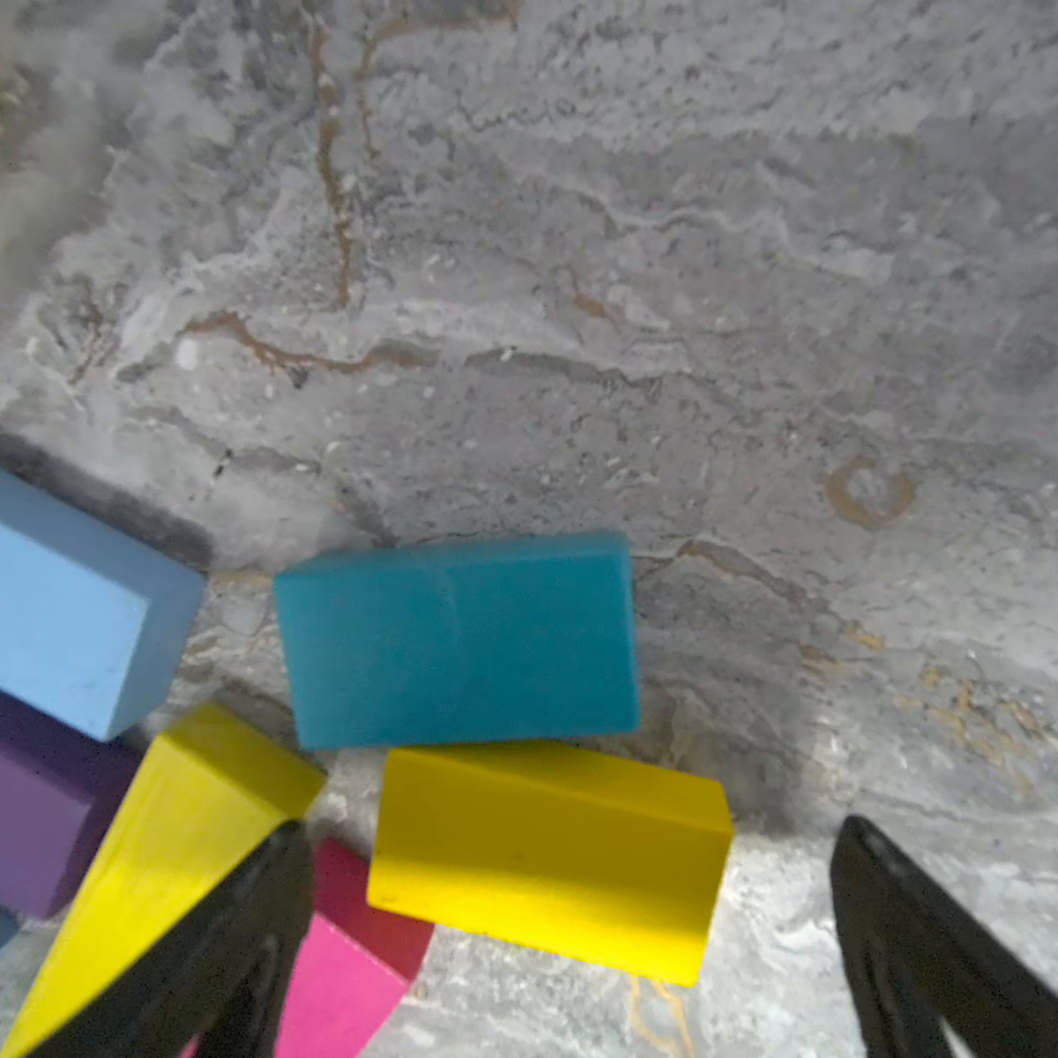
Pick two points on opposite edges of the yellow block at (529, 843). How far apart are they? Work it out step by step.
Physical span ≈ 6.0 cm
Opposite edges: (380, 806), (720, 890)
Span in the image = √((720 − 380)² + (890 − 806)²) = 350 px
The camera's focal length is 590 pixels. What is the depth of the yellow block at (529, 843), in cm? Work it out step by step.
Distance = focal length × physical span / span in the image = 590 × 6.0 / 350 = 10.1 cm
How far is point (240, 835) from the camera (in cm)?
11.0
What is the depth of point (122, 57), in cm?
10.1
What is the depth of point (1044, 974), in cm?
11.5
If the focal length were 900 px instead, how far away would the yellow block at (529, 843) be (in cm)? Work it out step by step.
Distance = focal length × physical span / span in the image = 900 × 6.0 / 350 = 15.4 cm
